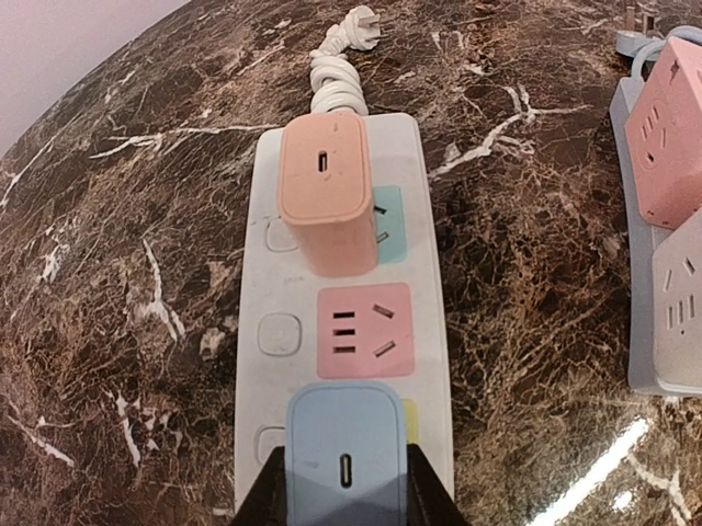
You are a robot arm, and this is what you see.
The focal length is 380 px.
To be level with the orange plug seen at (326, 192), the gripper must still advance 4.2 centimeters.
The left-right offset of the orange plug seen at (326, 192) with respect to the end effector is 0.7 centimeters left.
The blue plug seen at (346, 438) sits 7.8 centimeters from the camera.
Pointing the TCP at the white power strip seen at (433, 252) means moving it in the image up.
The horizontal and vertical correction to target the blue plug seen at (346, 438) is 0.1 centimeters left and 1.9 centimeters up.
